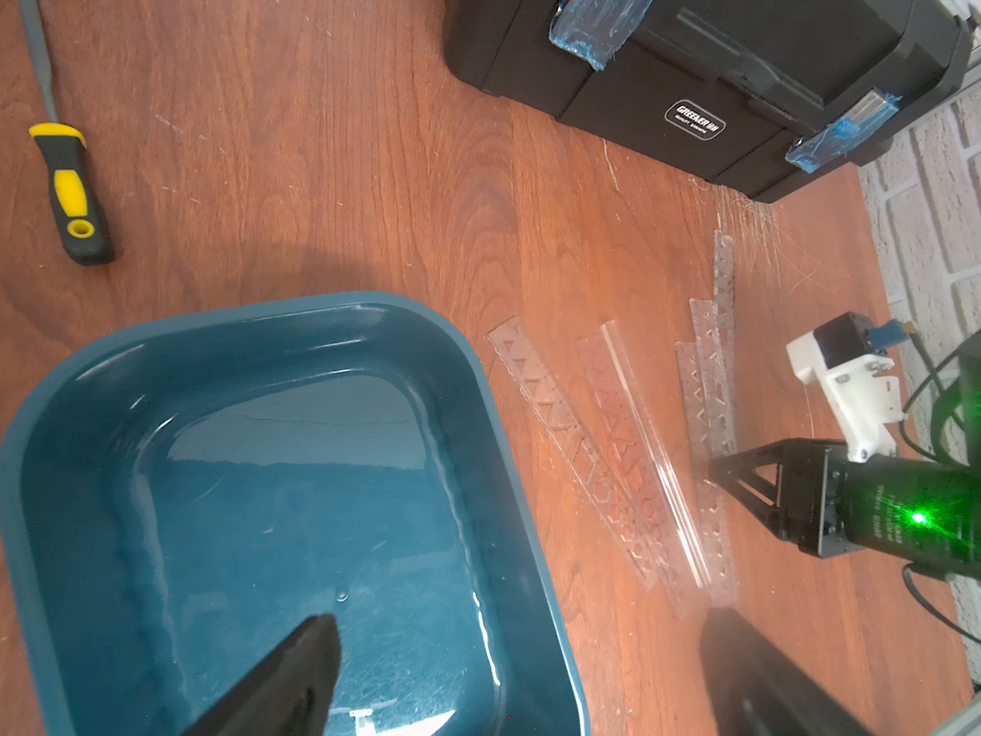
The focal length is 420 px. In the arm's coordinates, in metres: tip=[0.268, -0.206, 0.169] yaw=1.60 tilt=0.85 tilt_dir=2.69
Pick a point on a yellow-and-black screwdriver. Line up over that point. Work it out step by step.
Yellow-and-black screwdriver: pixel (72, 189)
Where the gripper would land: (389, 556)
Offset right in the image ≈ -0.151 m
Offset up in the image ≈ 0.151 m
Image right, in the arm's axes = (cos(yaw), sin(yaw)) = (cos(1.60), sin(1.60)) = (-0.029, 1.000)
Image up, in the arm's axes = (-sin(yaw), cos(yaw)) = (-1.000, -0.029)
Move = offset right · image right + offset up · image up = -0.151 · (-0.029, 1.000) + 0.151 · (-1.000, -0.029) = (-0.147, -0.155) m
New position = tip + move = (0.268, -0.206) + (-0.147, -0.155) = (0.121, -0.361) m
Length of the move = √((-0.147)² + (-0.155)²) = 0.214 m
Lined up before moving (within 0.02 m)? 0.214 ≥ 0.02, so no
